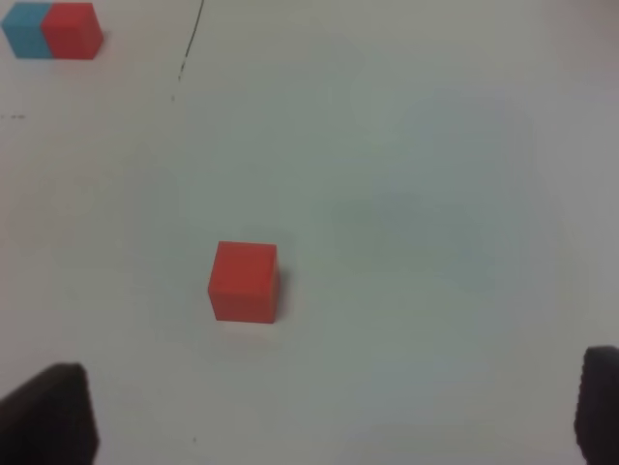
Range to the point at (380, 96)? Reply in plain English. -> The camera sees the point at (380, 96) at a depth of 47.4cm.
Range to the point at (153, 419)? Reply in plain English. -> The camera sees the point at (153, 419) at a depth of 30.6cm.
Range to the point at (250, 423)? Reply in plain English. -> The camera sees the point at (250, 423) at a depth of 30.5cm.
